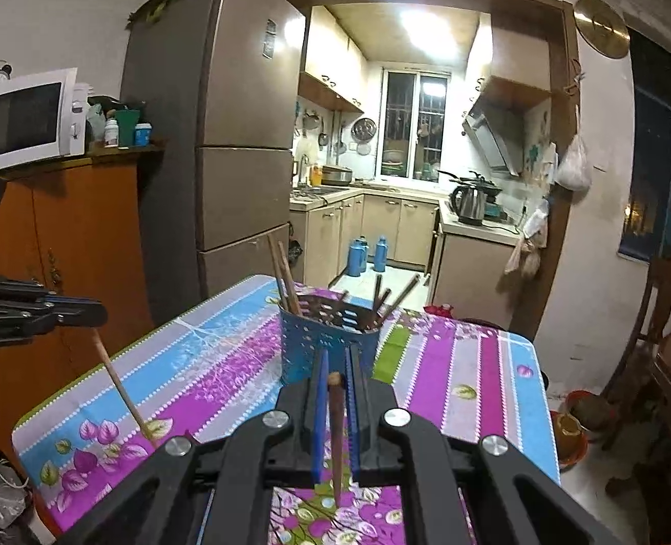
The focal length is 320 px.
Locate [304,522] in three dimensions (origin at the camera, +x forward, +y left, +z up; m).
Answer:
(0.268, 0.035, -0.277)

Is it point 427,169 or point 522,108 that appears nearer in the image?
point 522,108

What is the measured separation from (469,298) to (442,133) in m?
2.417

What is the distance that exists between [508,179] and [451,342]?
7.165 feet

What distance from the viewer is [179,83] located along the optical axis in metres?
0.852

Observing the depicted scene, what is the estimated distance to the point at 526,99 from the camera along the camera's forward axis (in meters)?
1.502

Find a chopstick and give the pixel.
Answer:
(335, 435)

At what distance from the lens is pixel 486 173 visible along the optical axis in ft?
9.716

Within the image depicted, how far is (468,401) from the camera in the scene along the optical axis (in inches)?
18.40

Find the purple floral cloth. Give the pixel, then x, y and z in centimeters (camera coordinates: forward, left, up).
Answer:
(463, 374), at (53.7, -24.3, -19.2)

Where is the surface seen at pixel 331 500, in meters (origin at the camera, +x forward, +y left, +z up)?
(0.299, 0.005, -0.267)

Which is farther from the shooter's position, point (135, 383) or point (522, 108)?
point (522, 108)

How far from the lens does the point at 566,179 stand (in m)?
1.074

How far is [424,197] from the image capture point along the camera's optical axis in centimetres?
303.5

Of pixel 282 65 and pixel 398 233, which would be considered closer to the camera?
pixel 282 65

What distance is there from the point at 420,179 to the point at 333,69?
178.2cm

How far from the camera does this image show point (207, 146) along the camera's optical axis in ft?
2.944

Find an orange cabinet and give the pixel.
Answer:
[63,250]

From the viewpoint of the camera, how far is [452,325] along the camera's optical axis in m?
0.714

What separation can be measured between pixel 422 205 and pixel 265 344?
9.141ft
